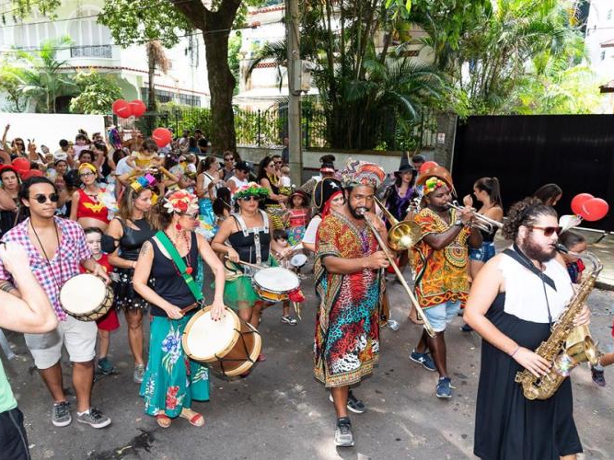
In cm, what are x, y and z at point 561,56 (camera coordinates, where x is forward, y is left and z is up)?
(1927, -999, 680)

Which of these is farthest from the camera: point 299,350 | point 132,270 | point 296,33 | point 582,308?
point 296,33

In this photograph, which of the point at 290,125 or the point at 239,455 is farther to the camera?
the point at 290,125

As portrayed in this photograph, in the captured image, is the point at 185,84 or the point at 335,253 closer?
the point at 335,253

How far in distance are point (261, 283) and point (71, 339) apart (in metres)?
1.61

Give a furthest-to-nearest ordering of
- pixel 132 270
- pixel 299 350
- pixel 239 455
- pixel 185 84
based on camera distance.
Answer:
pixel 185 84
pixel 299 350
pixel 132 270
pixel 239 455

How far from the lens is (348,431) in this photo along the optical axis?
369 cm

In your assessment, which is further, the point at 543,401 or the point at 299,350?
the point at 299,350

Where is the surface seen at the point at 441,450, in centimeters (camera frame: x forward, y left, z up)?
(368, -101, -166)

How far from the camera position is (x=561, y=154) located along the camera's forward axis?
1095 cm

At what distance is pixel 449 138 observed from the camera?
41.3 ft

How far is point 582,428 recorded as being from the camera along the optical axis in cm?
399

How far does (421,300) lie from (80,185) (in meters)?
4.38

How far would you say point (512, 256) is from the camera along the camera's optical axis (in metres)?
2.74

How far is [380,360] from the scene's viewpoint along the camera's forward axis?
5110mm

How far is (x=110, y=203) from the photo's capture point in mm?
5999

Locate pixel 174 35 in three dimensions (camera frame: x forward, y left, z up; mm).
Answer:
(17563, 4819, 7069)

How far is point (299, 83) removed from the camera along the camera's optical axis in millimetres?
9742

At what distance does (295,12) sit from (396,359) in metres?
7.15

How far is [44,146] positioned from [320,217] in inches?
446

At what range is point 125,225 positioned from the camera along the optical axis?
4386 millimetres

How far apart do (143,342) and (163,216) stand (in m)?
1.96

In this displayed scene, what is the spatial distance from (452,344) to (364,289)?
2.31 metres
